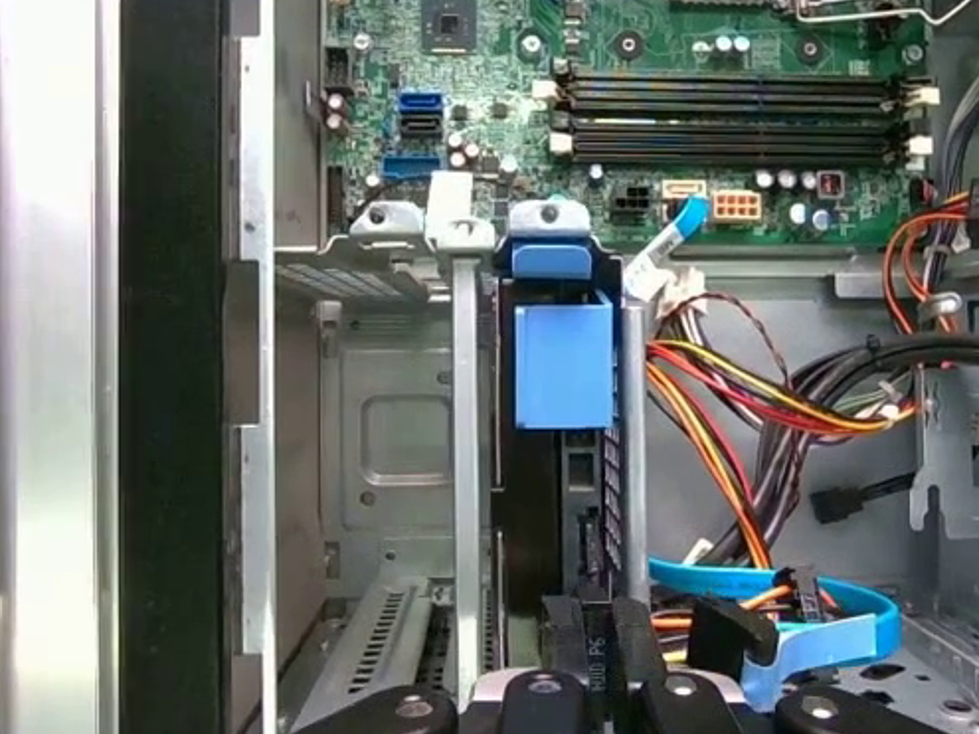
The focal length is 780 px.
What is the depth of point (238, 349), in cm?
15.2
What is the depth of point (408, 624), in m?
0.261
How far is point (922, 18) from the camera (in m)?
0.323
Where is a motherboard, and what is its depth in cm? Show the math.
Position in the image: (560, 20)
Edge pixels: (327, 46), (924, 46)
Apparent size = 924 − 327 = 597 px
Physical size ≈ 24.6 cm
Depth = focal length × physical size / apparent size = 780 × 24.6 / 597 = 32.1 cm
